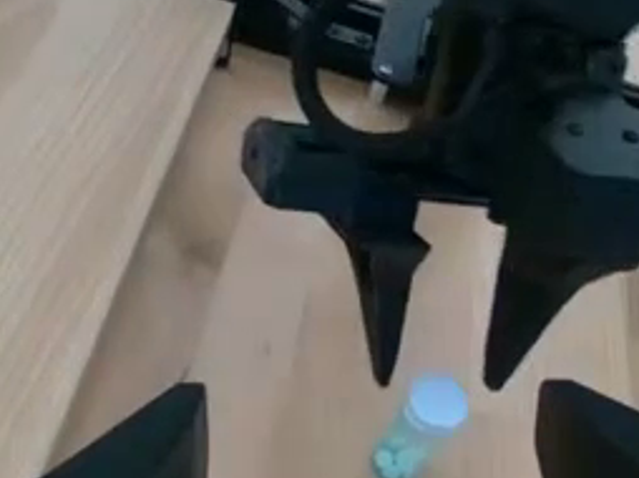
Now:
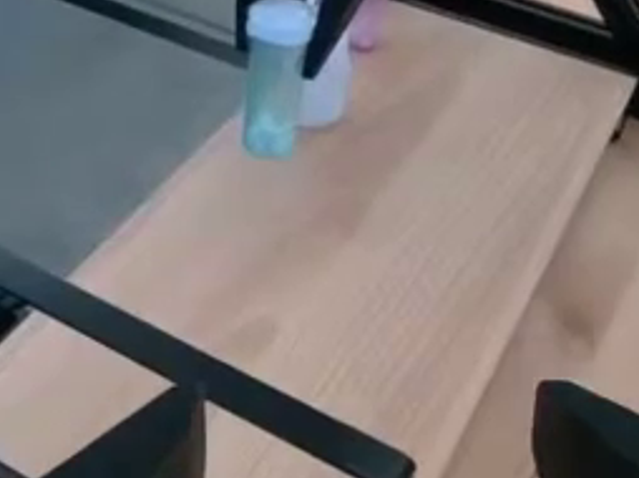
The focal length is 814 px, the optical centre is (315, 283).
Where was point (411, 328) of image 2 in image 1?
[18, 276]
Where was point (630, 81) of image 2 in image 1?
[228, 7]
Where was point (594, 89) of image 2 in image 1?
[194, 16]
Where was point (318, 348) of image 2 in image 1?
out of view
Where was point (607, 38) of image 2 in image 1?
out of view
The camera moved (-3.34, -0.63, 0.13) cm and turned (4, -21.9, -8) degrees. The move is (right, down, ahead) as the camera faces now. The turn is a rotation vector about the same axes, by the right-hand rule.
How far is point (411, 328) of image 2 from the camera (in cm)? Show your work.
Same point in image 1: (18, 276)
Lens distortion: small
Corrected for the turn = (18, 276) rotated by (-4, 21.9, 8) degrees = (340, 314)
Parallax in x = 340 - 411 = -71 px
Pixels from centre = 340 - 315 = 25 px
Depth = (focal length × move right - pixels from centre × move ahead) / parallax = (814 × (-3.34) - 25 × 0.13) / (-71) = (-2718.76 - 3.25) / (-71) = -2722.01 / (-71) = 38.3 cm
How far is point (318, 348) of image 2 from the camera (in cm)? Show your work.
Same point in image 1: out of view, so can't triangulate
Estimated depth ≈ 36.8 cm
